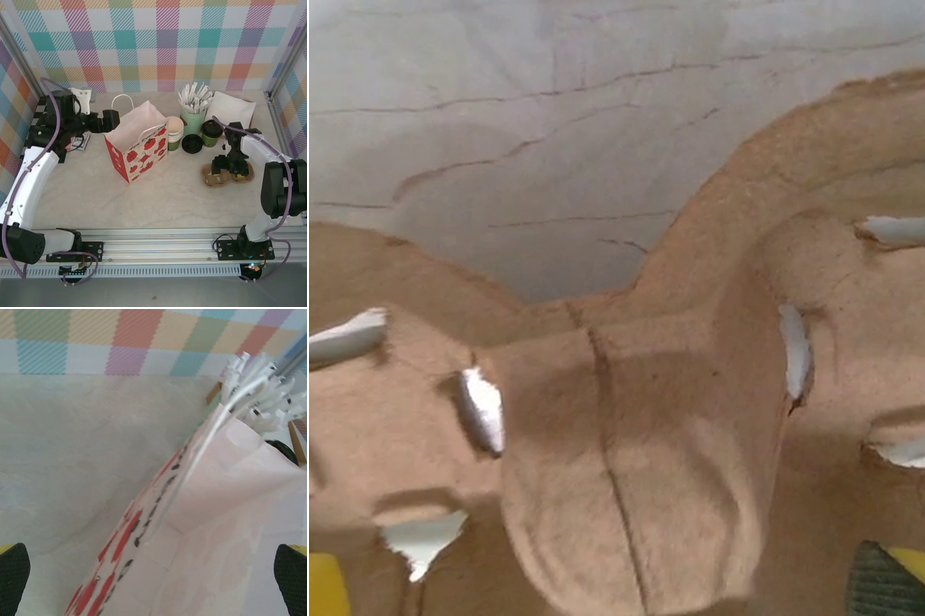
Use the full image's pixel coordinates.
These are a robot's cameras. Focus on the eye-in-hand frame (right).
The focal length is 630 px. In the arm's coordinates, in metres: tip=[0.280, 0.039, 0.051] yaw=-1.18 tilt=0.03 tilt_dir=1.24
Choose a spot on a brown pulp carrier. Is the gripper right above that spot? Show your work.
Brown pulp carrier: at (613, 490)
Where the gripper would land: (599, 584)
Offset right in the picture: about 0.002 m
Offset up in the picture: about 0.019 m
Picture right, in the arm's axes = (cos(yaw), sin(yaw)) = (cos(-1.18), sin(-1.18)) = (0.381, -0.925)
Picture up, in the arm's axes = (-sin(yaw), cos(yaw)) = (0.925, 0.381)
Move = offset right * picture right + offset up * picture up = 0.002 * (0.381, -0.925) + 0.019 * (0.925, 0.381) = (0.018, 0.005) m
Goal = tip + move = (0.280, 0.039) + (0.018, 0.005) = (0.298, 0.044) m
Distance to move = sqrt(0.018^2 + 0.005^2) = 0.019 m
Lined up (within 0.02 m)? 0.019 < 0.02, so yes
